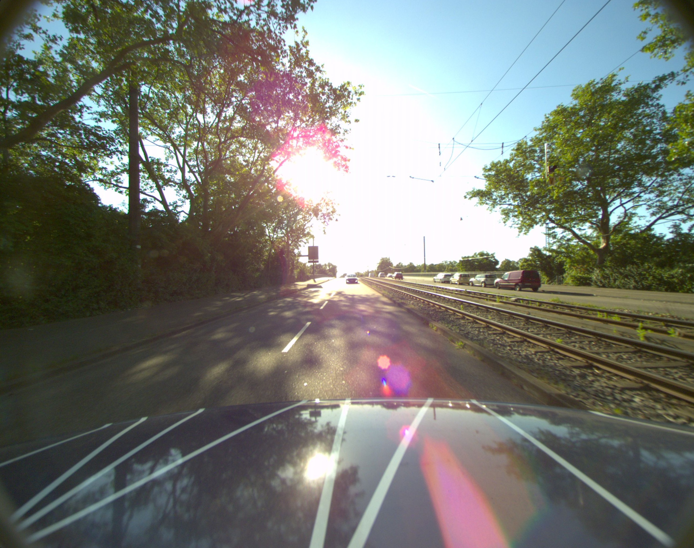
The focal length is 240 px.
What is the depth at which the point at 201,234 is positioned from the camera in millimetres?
16026

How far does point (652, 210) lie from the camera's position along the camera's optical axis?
19810mm

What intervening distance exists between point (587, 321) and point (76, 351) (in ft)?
42.2

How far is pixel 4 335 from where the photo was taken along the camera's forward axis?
21.1 feet

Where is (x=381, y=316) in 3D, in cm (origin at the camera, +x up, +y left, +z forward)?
(-150, -128, 924)

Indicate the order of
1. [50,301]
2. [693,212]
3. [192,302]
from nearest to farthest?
[50,301], [192,302], [693,212]

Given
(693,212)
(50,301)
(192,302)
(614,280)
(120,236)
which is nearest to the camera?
(50,301)

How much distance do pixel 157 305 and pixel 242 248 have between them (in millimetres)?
7522

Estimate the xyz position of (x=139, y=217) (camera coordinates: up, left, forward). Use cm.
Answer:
(281, 997, 1162)

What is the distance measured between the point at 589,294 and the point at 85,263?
26.7m

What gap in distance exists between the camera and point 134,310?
34.0 ft

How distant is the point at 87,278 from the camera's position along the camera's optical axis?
889 centimetres

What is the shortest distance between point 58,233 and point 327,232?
33744mm

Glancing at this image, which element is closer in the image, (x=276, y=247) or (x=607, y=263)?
(x=607, y=263)

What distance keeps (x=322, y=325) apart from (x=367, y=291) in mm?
13239

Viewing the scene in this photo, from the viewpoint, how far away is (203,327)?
8090 mm

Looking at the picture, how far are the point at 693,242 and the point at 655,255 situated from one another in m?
1.72

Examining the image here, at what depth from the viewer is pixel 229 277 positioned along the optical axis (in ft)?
60.3

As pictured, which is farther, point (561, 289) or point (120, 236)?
point (561, 289)

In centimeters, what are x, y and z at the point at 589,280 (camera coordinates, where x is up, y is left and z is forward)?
(-32, -2066, 2088)

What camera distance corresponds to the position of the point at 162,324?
809 centimetres

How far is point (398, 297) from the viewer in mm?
14642
